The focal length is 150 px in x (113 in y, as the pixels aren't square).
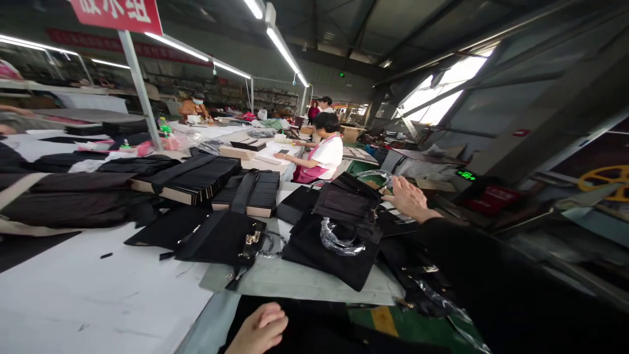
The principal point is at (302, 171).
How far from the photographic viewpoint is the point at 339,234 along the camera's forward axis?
0.535 meters

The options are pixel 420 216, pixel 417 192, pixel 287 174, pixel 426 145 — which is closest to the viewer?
pixel 420 216

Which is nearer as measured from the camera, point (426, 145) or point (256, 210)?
point (256, 210)

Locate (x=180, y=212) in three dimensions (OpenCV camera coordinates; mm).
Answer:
(-472, 212, 589)

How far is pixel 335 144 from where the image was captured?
126.8cm

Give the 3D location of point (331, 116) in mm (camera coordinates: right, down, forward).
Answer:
(232, -565, 1189)

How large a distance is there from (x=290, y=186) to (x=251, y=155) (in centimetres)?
62.8

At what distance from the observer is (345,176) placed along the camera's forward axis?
0.669m

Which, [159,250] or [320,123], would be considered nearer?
[159,250]

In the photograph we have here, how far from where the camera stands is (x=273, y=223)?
620 mm

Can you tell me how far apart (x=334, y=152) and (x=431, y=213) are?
98.6 cm

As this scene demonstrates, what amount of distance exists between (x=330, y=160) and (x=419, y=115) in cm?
660.7

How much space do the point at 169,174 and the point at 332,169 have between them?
1130 millimetres

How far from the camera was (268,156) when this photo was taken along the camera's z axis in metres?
1.335

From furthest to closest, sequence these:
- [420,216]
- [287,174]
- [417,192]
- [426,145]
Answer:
[426,145] > [287,174] > [417,192] > [420,216]

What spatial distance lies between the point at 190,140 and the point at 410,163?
11.044 feet

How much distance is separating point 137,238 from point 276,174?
0.607m

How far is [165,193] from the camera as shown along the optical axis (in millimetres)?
558

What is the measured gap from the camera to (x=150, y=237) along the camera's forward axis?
491 millimetres

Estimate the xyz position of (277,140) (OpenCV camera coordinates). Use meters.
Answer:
(-0.284, -0.475, 1.787)

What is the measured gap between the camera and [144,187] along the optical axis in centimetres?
53.9

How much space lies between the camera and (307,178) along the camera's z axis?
1.462 meters
